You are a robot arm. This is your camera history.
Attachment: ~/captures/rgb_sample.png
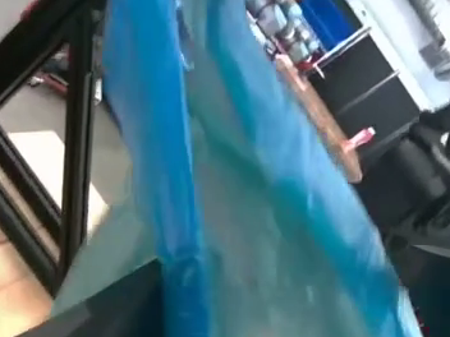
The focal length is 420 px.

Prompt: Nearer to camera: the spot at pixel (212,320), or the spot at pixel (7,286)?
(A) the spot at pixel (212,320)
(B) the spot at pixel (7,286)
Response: A

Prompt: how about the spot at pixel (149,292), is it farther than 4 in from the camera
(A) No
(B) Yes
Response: A

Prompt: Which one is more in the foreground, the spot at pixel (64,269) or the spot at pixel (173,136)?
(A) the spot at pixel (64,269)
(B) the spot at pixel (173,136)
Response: B

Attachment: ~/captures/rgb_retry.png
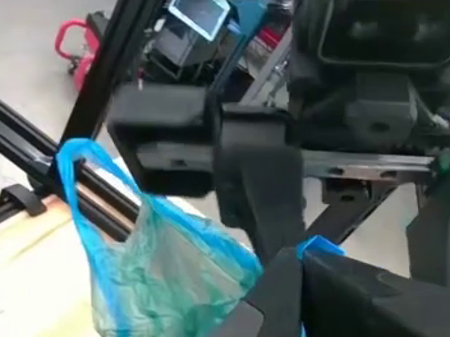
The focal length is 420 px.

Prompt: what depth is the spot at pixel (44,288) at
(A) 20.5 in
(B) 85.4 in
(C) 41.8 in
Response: A

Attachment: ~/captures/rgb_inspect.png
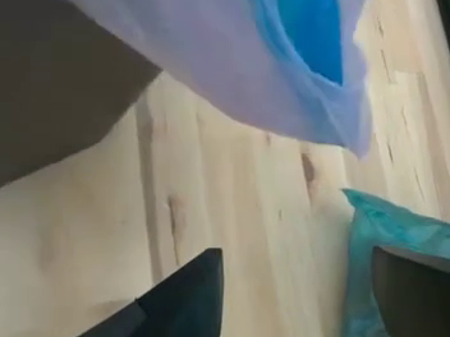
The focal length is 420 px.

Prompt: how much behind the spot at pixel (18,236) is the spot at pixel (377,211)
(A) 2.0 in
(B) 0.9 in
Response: A

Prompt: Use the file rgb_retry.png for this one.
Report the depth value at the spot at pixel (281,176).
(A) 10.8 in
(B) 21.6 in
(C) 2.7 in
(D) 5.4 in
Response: D

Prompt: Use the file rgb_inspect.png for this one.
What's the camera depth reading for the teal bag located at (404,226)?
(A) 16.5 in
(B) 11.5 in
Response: B

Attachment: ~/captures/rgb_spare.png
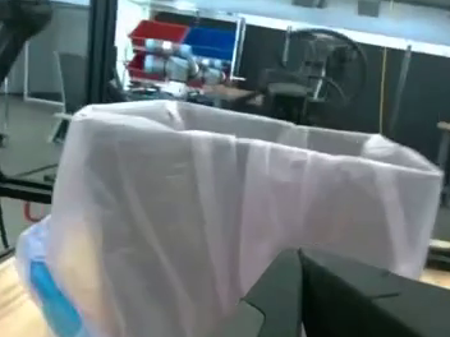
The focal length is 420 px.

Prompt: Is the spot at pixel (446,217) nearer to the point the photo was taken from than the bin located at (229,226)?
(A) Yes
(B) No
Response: B

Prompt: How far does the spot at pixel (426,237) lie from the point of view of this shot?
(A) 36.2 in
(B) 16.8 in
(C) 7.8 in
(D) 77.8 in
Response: C

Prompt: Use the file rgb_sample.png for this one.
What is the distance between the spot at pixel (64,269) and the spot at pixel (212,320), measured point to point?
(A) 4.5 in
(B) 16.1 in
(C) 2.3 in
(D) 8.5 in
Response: B

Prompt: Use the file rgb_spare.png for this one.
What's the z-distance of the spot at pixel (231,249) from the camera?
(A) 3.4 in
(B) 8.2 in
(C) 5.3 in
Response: B

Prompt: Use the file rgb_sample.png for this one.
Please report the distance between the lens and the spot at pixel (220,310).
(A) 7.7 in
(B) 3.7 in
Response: B

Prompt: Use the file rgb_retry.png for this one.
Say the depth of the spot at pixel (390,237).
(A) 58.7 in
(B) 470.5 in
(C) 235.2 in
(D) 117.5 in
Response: D

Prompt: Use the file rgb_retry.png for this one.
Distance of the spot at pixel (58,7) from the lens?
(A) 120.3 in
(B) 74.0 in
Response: A

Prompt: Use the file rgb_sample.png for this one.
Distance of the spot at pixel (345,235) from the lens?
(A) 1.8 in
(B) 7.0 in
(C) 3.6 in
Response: C

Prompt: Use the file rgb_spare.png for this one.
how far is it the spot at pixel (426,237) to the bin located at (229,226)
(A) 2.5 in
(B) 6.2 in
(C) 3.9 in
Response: C

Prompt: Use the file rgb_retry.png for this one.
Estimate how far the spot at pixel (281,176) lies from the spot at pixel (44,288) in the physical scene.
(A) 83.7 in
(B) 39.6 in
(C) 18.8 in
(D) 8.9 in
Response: C

